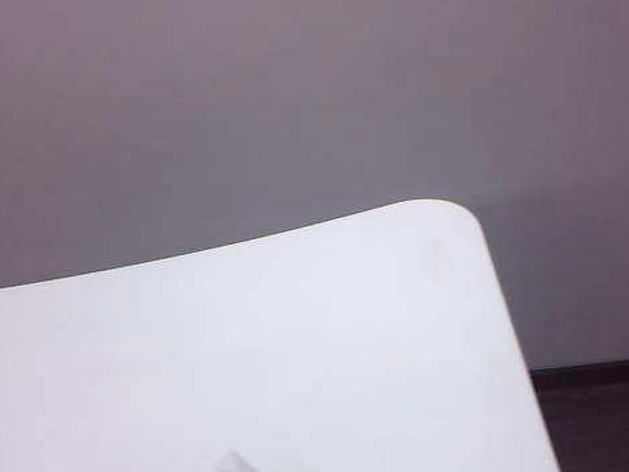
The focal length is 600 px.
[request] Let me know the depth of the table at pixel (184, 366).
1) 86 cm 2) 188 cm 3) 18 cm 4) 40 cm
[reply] 4
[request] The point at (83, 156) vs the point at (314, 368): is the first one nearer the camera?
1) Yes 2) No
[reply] 2
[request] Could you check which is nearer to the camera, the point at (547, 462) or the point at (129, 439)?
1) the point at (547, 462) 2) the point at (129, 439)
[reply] 1
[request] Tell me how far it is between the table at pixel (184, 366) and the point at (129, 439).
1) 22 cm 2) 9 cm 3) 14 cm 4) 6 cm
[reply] 4
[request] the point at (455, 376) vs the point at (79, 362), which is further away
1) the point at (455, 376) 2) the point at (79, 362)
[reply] 2
